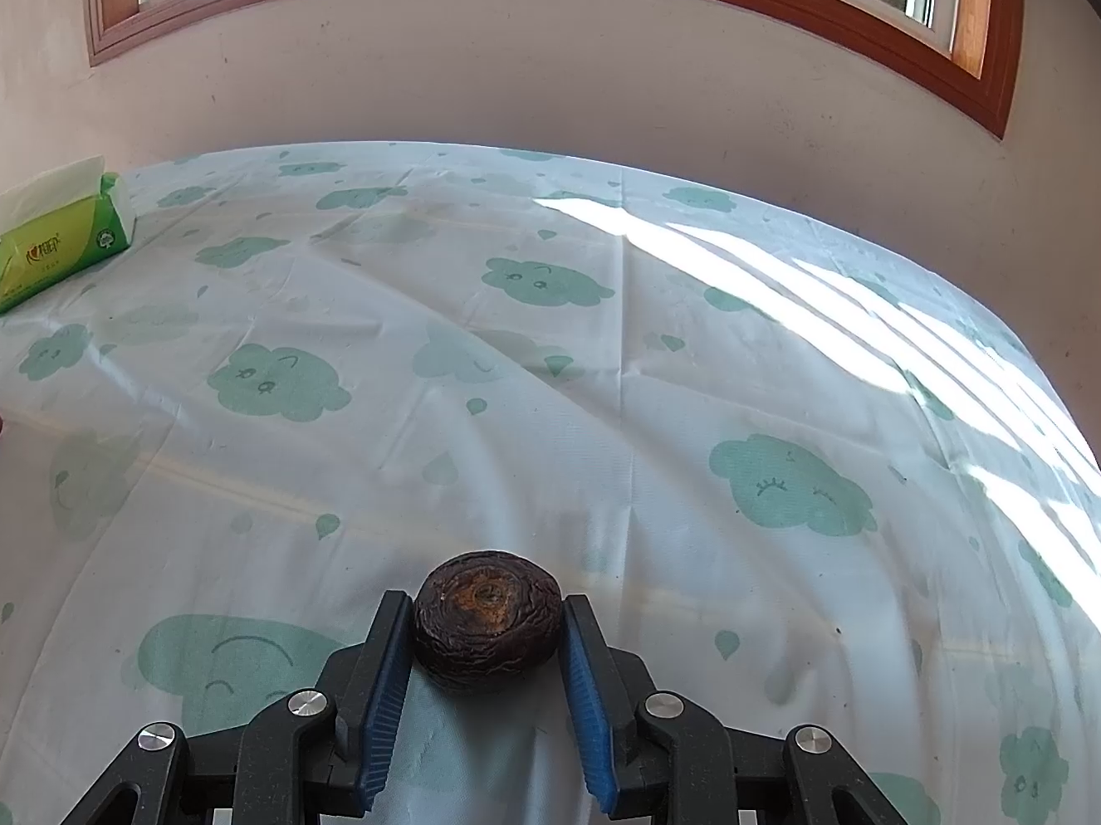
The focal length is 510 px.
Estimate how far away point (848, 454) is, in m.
0.171
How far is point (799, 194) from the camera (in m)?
0.516
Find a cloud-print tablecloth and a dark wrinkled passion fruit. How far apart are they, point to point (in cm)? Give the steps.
Cloud-print tablecloth: pixel (565, 412), depth ≈ 17.8 cm
Dark wrinkled passion fruit: pixel (486, 619), depth ≈ 10.8 cm
Offset in the image plane ≈ 6.0 cm
Depth offset = 17.8 − 10.8 = 7.0 cm
Straight-line distance = √(offset in the image plane² + depth offset²) = √(6.0² + 7.0²) = 9.2 cm
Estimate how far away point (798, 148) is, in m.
0.471
